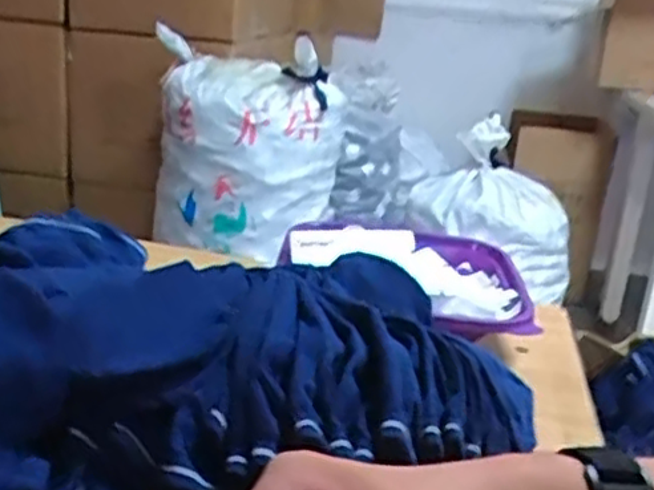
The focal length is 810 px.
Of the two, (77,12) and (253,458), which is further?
(77,12)

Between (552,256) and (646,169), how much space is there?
61.4 centimetres

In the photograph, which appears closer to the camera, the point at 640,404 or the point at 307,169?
the point at 640,404

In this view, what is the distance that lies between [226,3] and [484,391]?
215.4cm

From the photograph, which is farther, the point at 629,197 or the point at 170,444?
the point at 629,197

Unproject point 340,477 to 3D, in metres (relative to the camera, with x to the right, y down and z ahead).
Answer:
(0.005, 0.090, 0.312)

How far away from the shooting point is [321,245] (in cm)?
62.2

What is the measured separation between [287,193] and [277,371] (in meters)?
1.46

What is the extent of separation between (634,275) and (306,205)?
1.27 metres

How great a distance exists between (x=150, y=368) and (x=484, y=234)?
5.792 ft

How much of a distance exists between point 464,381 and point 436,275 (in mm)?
251

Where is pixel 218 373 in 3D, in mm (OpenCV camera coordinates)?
(-50, 59, 367)

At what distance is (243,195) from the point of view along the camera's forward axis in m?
1.77

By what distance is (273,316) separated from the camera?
0.40 metres

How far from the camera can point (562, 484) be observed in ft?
1.11

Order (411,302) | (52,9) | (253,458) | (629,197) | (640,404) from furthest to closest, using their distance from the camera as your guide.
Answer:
(629,197)
(52,9)
(640,404)
(411,302)
(253,458)

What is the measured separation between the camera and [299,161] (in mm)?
1813

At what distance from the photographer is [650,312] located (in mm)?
2152

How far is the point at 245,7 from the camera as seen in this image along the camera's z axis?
7.060 feet

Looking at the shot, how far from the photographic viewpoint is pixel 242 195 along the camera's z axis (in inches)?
69.53

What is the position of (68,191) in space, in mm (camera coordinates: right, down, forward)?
(-762, -157, 2345)

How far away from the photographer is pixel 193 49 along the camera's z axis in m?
1.96

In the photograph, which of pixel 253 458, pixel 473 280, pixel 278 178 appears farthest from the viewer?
pixel 278 178
